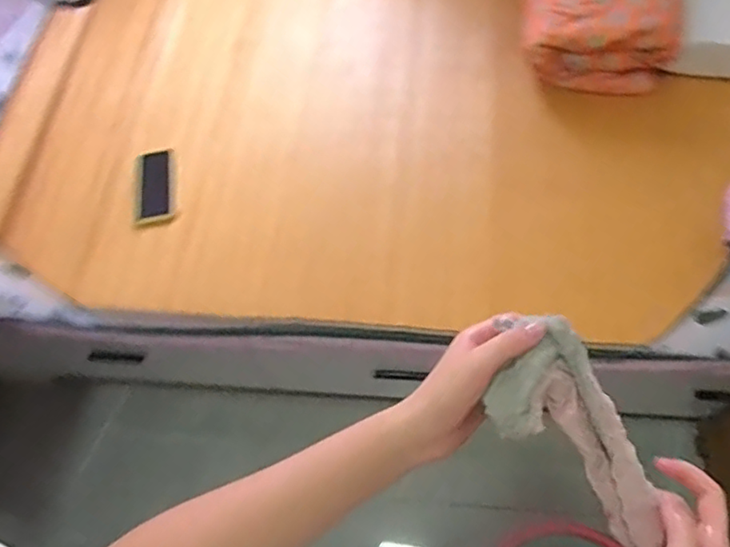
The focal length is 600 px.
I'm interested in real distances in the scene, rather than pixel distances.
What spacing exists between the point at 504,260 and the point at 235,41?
80.4 cm

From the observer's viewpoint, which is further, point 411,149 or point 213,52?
point 213,52

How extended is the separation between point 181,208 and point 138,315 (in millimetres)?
218

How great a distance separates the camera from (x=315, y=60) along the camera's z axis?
4.354ft

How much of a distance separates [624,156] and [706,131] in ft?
0.496

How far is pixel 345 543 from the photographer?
4.112 ft

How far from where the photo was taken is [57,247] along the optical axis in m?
1.138

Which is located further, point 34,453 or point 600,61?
point 34,453

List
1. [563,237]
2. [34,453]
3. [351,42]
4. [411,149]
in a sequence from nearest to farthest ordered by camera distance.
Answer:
[563,237]
[411,149]
[351,42]
[34,453]

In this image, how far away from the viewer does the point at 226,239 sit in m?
1.129

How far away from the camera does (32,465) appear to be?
148.6 cm

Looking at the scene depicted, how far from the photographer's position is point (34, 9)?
131.3cm

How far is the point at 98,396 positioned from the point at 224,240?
63.3cm

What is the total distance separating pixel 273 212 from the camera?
1137 millimetres

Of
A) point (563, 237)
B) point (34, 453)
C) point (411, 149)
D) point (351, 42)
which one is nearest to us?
point (563, 237)

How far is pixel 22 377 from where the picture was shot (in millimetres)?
1456

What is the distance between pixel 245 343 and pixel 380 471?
2.329ft

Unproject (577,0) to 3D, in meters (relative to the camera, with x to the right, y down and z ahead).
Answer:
(0.405, -0.520, 1.121)

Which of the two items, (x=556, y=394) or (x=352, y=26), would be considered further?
(x=352, y=26)

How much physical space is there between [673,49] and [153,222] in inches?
40.28

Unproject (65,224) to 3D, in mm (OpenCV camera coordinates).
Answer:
(-571, -93, 1160)

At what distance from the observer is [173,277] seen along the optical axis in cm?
111.4

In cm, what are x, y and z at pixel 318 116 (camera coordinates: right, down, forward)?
(-9.6, -32.6, 123.9)
